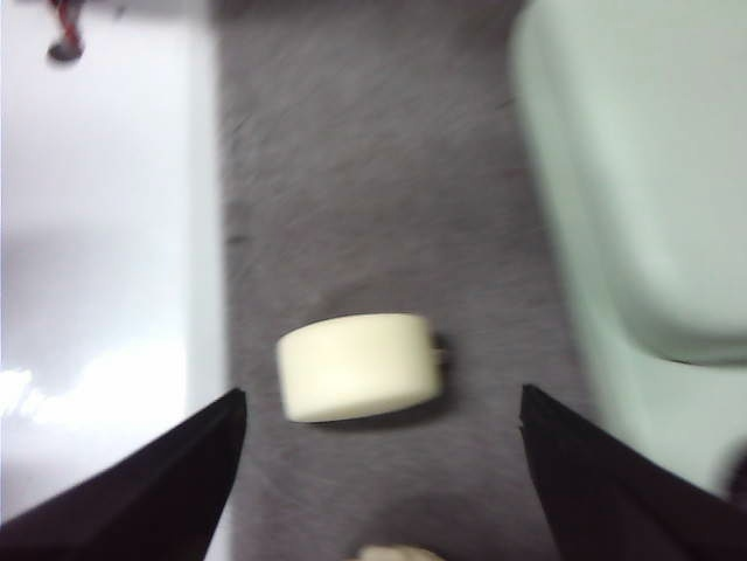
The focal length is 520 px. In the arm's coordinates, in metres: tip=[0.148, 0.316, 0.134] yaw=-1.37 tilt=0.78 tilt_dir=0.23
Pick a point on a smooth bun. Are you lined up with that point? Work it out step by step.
Smooth bun: pixel (360, 366)
Spot straight below the gripper: (389, 449)
Gap right in the image ≈ -0.010 m
Gap up in the image ≈ 0.025 m
Image right, in the arm's axes = (cos(yaw), sin(yaw)) = (cos(-1.37), sin(-1.37)) = (0.199, -0.980)
Image up, in the arm's axes = (-sin(yaw), cos(yaw)) = (0.980, 0.199)
Move = gap right * image right + gap up * image up = -0.010 * (0.199, -0.980) + 0.025 * (0.980, 0.199) = (0.023, 0.015) m
Target = tip + move = (0.148, 0.316) + (0.023, 0.015) = (0.171, 0.331) m
Distance to move = sqrt(0.023^2 + 0.015^2) = 0.027 m
Lined up (within 0.02 m)? 0.027 >= 0.02, so no
